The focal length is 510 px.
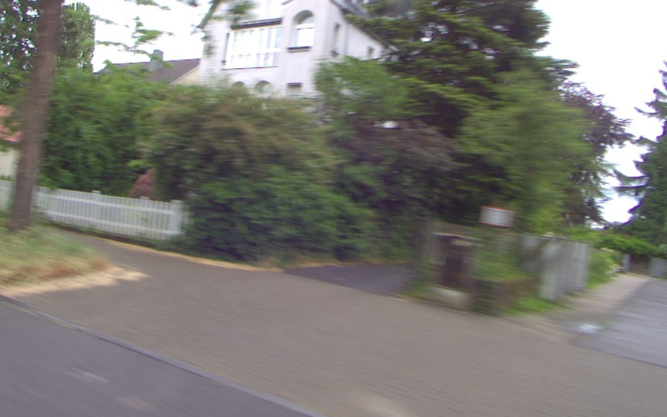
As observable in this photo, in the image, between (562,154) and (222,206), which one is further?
(562,154)

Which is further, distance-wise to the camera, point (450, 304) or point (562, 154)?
point (562, 154)

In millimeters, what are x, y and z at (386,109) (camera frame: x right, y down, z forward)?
(1307, -2397, 13228)

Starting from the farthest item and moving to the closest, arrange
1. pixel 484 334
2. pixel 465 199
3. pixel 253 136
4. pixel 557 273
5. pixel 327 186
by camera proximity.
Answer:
1. pixel 465 199
2. pixel 327 186
3. pixel 557 273
4. pixel 253 136
5. pixel 484 334

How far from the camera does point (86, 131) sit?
1199 cm

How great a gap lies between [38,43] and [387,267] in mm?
8706

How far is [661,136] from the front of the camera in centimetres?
4317

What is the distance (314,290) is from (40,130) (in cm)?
495

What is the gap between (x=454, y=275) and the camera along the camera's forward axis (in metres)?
8.69

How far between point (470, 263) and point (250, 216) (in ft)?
13.4

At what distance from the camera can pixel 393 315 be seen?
296 inches

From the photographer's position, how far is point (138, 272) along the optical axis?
8064 mm

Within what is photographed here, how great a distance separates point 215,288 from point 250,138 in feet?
11.0

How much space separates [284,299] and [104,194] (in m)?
7.47

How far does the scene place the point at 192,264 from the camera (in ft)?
30.8

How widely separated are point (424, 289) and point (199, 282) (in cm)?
394

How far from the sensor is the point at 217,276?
858 centimetres

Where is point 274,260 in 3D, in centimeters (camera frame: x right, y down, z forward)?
(-121, 101, 1028)

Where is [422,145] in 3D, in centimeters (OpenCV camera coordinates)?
(229, -158, 1390)

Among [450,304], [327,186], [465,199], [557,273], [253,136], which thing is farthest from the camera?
[465,199]

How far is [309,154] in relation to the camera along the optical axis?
11.0m

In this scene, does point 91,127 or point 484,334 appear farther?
point 91,127

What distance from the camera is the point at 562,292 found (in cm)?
1239
